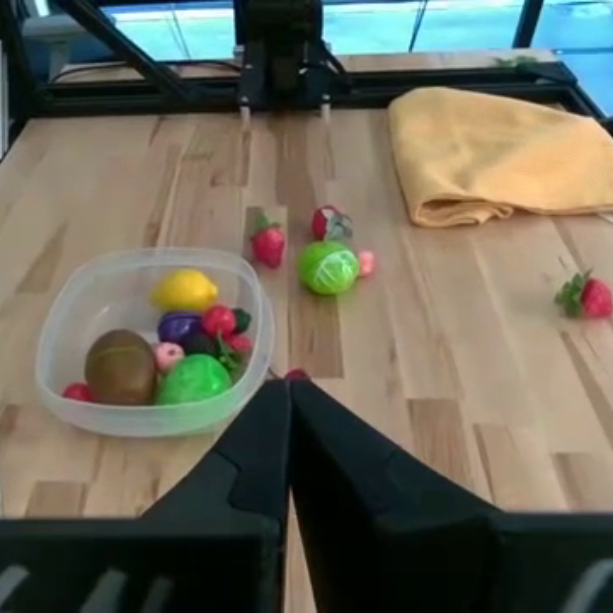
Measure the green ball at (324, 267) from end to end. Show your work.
Actual size ≈ 5.0 cm
Edge pixels: (298, 267), (358, 267)
Size in pixels = 358 - 298 = 60 px
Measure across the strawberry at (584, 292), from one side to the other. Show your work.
Actual size ≈ 3.5 cm
Edge pixels: (584, 273), (584, 315)
Size in pixels = 315 - 273 = 42 px
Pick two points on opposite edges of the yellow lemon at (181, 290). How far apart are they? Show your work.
Actual size ≈ 5.1 cm
Edge pixels: (154, 290), (217, 290)
Size in pixels = 217 - 154 = 63 px
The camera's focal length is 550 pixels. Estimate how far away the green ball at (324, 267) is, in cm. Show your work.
Depth = focal length × actual size / size in pixels = 550 × 5.0 / 60 = 45.8 cm
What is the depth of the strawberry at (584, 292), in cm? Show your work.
Depth = focal length × actual size / size in pixels = 550 × 3.5 / 42 = 45.8 cm
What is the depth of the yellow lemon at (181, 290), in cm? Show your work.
Depth = focal length × actual size / size in pixels = 550 × 5.1 / 63 = 44.5 cm
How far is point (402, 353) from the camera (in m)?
0.438
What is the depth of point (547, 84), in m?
0.717
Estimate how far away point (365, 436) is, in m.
0.079
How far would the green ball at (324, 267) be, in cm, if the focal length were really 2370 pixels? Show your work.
Depth = focal length × actual size / size in pixels = 2370 × 5.0 / 60 = 197.5 cm
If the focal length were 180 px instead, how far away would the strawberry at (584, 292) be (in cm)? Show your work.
Depth = focal length × actual size / size in pixels = 180 × 3.5 / 42 = 15.0 cm
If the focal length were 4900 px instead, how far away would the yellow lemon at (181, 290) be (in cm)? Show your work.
Depth = focal length × actual size / size in pixels = 4900 × 5.1 / 63 = 396.7 cm
